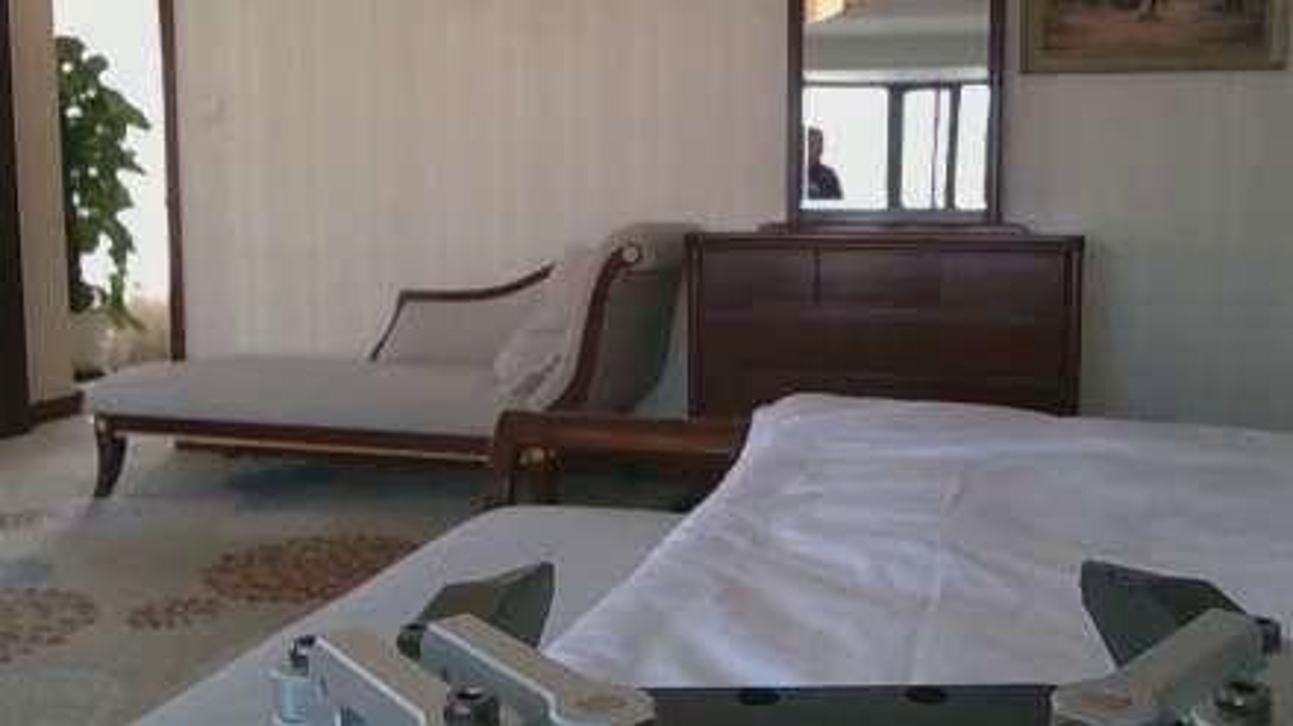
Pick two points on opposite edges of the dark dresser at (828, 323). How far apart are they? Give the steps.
Actual span ~ 113.0 cm
Edges: (689, 323), (1079, 323)
Span in pixels = 1079 - 689 = 390 px
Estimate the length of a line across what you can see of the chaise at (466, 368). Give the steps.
Actual span ~ 191.0 cm
Edges: (98, 472), (672, 310)
Span in pixels = sqrt((672 - 98)**2 + (472 - 310)**2) = 596 px
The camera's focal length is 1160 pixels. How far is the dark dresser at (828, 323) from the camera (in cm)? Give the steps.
Depth = focal length * actual span / span in pixels = 1160 * 113.0 / 390 = 336.1 cm
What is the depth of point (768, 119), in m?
3.840
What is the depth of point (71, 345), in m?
4.921
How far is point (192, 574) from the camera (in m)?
2.924
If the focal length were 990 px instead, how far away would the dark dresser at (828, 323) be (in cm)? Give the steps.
Depth = focal length * actual span / span in pixels = 990 * 113.0 / 390 = 286.8 cm
